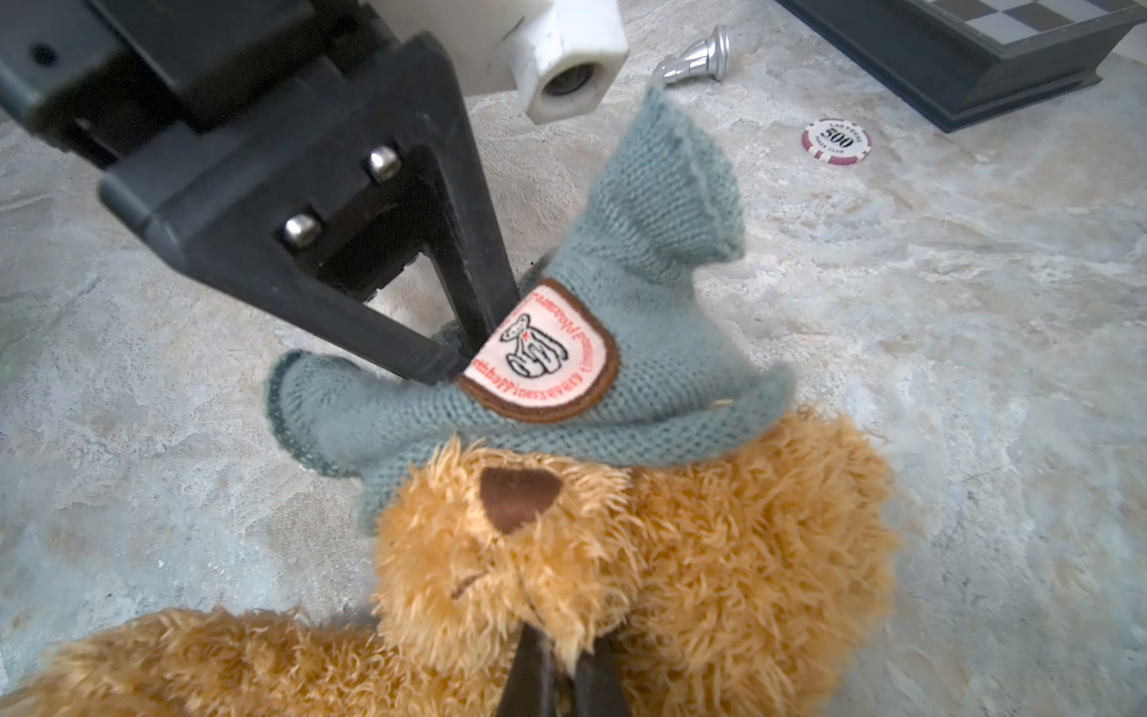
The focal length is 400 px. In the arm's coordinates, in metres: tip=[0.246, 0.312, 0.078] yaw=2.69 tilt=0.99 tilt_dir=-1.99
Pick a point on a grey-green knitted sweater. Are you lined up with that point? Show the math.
Grey-green knitted sweater: pixel (652, 261)
Where the gripper would land if it went straight down: (548, 617)
Gap right in the picture: about 0.027 m
Gap up in the picture: about 0.064 m
Picture right, in the arm's axes = (cos(yaw), sin(yaw)) = (cos(2.69), sin(2.69)) = (-0.900, 0.436)
Picture up, in the arm's axes = (-sin(yaw), cos(yaw)) = (-0.436, -0.900)
Move = gap right * picture right + gap up * picture up = 0.027 * (-0.900, 0.436) + 0.064 * (-0.436, -0.900) = (-0.052, -0.046) m
New position = tip + move = (0.246, 0.312) + (-0.052, -0.046) = (0.194, 0.266) m
Length of the move = sqrt((-0.052)^2 + (-0.046)^2) = 0.069 m
Lined up (within 0.02 m)? 0.069 >= 0.02, so no
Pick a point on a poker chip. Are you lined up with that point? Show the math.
Poker chip: pixel (836, 143)
Where the gripper would land if it went straight down: (548, 617)
Gap right in the picture: about 0.183 m
Gap up in the picture: about 0.249 m
Picture right, in the arm's axes = (cos(yaw), sin(yaw)) = (cos(2.69), sin(2.69)) = (-0.900, 0.436)
Picture up, in the arm's axes = (-sin(yaw), cos(yaw)) = (-0.436, -0.900)
Move = gap right * picture right + gap up * picture up = 0.183 * (-0.900, 0.436) + 0.249 * (-0.436, -0.900) = (-0.273, -0.144) m
New position = tip + move = (0.246, 0.312) + (-0.273, -0.144) = (-0.027, 0.168) m
Length of the move = sqrt((-0.273)^2 + (-0.144)^2) = 0.309 m
Lined up (within 0.02 m)? 0.309 >= 0.02, so no
